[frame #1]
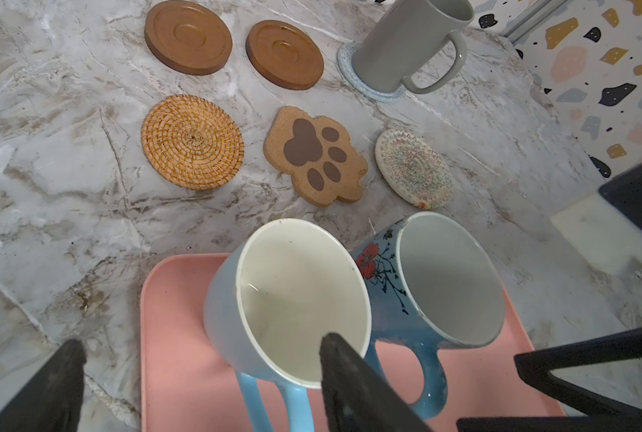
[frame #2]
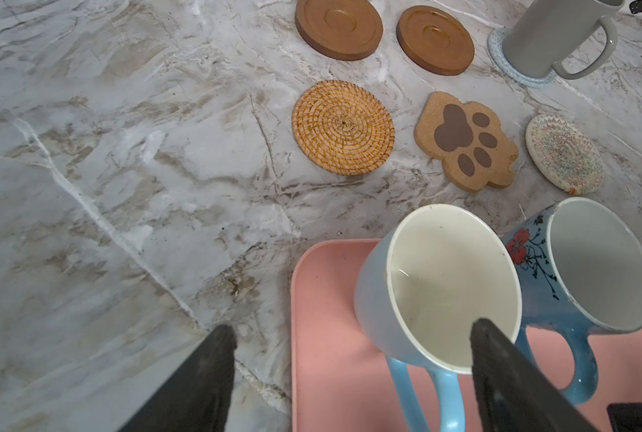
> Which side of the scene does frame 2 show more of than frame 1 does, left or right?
left
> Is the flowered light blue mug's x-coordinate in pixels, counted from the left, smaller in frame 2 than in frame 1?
no
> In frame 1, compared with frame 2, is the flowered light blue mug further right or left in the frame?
left
